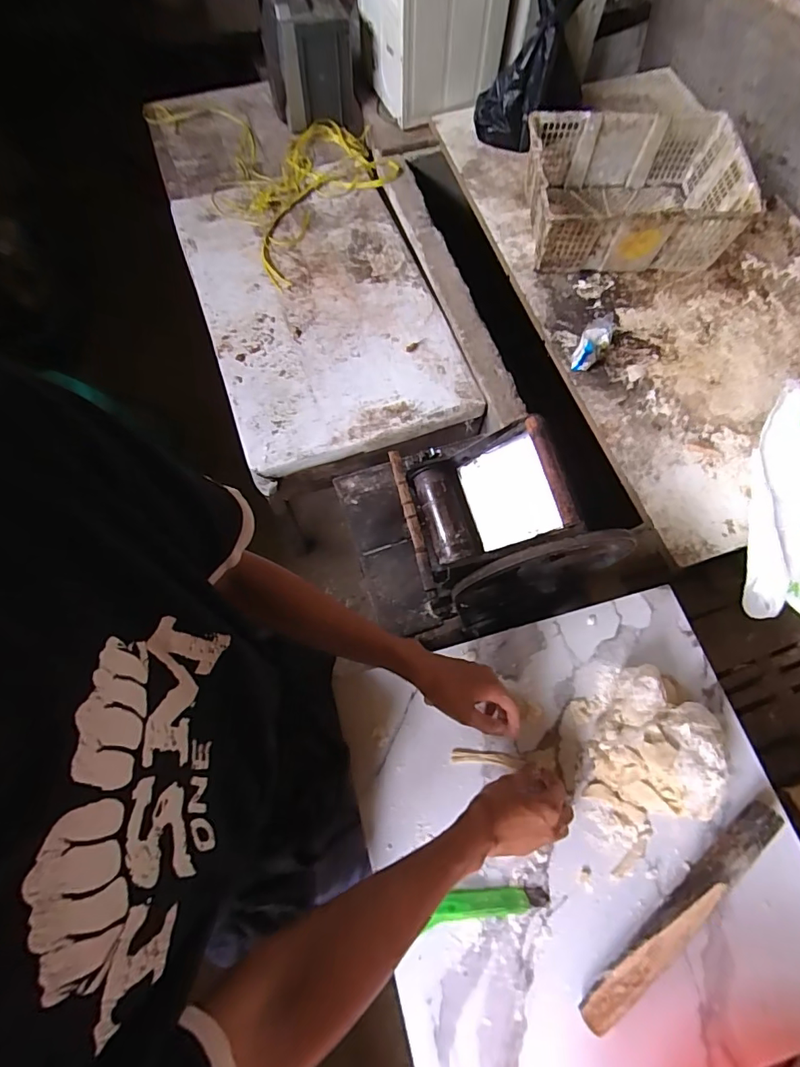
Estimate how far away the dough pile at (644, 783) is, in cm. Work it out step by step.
Edge pixels: (624, 667), (624, 875)
Physical size ≈ 24.8 cm
Size in the image = 875 - 667 = 208 px
Focal length ≈ 490 px
Depth = focal length × physical size / size in the image = 490 × 24.8 / 208 = 58.4 cm
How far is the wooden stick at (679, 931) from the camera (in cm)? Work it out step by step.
Edge pixels: (771, 808), (587, 1027)
Physical size ≈ 31.5 cm
Size in the image = √((771 - 587)² + (1027 - 808)²) = 286 px
Depth = focal length × physical size / size in the image = 490 × 31.5 / 286 = 54.0 cm
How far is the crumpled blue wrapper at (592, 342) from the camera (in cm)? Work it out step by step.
Edge pixels: (612, 313), (575, 372)
Physical size ≈ 15.1 cm
Size in the image = √((612 - 575)² + (372 - 313)²) = 70 px
Depth = focal length × physical size / size in the image = 490 × 15.1 / 70 = 105.7 cm
